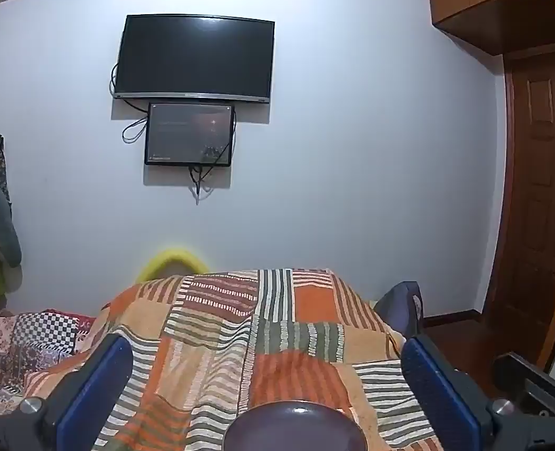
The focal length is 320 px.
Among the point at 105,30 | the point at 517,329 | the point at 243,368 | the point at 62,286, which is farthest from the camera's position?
the point at 517,329

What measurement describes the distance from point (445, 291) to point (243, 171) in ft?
5.183

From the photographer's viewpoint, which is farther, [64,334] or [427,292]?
[427,292]

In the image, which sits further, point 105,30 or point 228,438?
point 105,30

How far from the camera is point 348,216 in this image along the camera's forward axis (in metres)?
1.705

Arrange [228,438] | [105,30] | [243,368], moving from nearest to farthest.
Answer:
[228,438] < [243,368] < [105,30]

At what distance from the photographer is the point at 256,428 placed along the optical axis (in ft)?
1.301

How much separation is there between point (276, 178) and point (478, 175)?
4.736 ft

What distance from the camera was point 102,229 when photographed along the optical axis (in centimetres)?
139.8

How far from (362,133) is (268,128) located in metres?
0.513

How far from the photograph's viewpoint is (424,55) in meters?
1.663

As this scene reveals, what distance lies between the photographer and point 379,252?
179.5 centimetres

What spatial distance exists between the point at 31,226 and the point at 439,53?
257.1 cm

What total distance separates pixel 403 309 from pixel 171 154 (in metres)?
1.383

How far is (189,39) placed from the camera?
50.66 inches

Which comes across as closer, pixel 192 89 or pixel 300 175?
pixel 192 89

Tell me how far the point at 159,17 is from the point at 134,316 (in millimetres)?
1351

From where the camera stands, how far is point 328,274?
1.001 m

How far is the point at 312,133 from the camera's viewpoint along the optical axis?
157.9 cm

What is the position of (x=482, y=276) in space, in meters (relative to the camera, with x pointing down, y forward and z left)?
(0.359, 2.065, -1.549)

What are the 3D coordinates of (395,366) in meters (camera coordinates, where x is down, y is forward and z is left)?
(0.280, 0.576, -0.240)

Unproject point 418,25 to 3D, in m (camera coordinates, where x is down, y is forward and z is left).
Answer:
(-1.274, 1.622, -0.896)

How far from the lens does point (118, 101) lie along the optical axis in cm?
131.9
